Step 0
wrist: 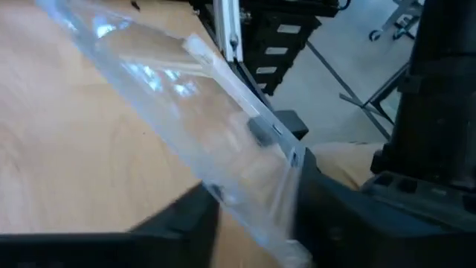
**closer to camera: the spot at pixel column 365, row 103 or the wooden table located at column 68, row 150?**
the wooden table located at column 68, row 150

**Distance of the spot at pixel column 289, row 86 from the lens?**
1.662 m

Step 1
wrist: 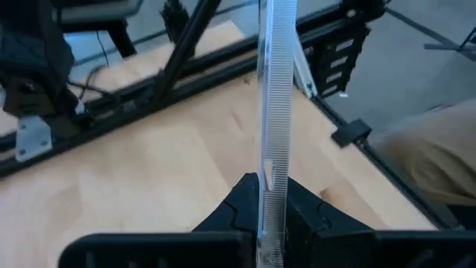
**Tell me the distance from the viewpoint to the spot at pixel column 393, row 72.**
1.557 m

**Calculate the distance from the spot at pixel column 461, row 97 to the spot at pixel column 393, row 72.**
0.390 m

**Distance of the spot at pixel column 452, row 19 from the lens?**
1.839 m

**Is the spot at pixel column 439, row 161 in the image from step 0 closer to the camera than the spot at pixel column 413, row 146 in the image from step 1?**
yes

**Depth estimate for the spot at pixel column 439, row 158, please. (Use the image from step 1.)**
0.560 m

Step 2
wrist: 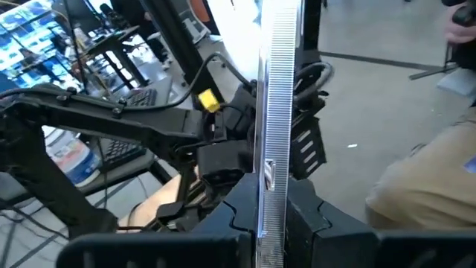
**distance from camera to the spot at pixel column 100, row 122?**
0.299 m

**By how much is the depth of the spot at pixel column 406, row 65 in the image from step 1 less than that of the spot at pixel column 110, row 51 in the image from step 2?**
1.120 m

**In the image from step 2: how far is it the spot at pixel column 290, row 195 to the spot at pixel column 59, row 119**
0.327 m

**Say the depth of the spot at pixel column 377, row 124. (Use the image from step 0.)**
1.767 m

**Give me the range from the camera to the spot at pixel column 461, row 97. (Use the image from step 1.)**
1.408 m

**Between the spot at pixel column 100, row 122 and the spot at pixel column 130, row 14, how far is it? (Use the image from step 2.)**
3.115 m

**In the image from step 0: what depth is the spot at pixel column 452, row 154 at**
0.129 m

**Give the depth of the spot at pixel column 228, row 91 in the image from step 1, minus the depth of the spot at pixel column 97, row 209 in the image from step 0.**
0.300 m

